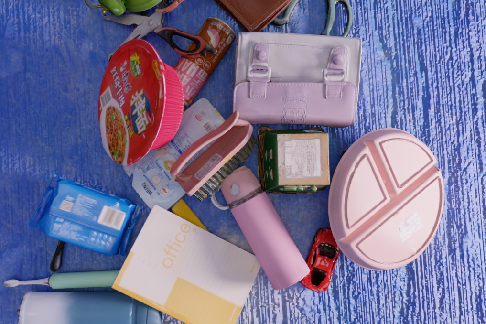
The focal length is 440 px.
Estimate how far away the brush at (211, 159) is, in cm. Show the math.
Opposite edges: (179, 184), (251, 125)
Real size parallel to the image plane: about 14.5 cm
Size in the image = sqrt((251 - 179)^2 + (184 - 125)^2) = 93 px
Depth = focal length * real size / size in the image = 440 * 14.5 / 93 = 68.6 cm
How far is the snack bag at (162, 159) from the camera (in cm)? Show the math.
Opposite edges: (139, 196), (223, 117)
Real size parallel to the image plane: about 19.2 cm
Size in the image = sqrt((223 - 139)^2 + (196 - 117)^2) = 115 px
Depth = focal length * real size / size in the image = 440 * 19.2 / 115 = 73.5 cm
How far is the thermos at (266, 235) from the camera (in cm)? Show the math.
Opposite edges: (225, 177), (299, 281)
Real size parallel to the image plane: about 20.6 cm
Size in the image = sqrt((299 - 225)^2 + (281 - 177)^2) = 128 px
Depth = focal length * real size / size in the image = 440 * 20.6 / 128 = 70.8 cm
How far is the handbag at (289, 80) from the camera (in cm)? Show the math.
Opposite edges: (234, 79), (359, 79)
Real size parallel to the image plane: about 20.3 cm
Size in the image = 359 - 234 = 125 px
Depth = focal length * real size / size in the image = 440 * 20.3 / 125 = 71.5 cm
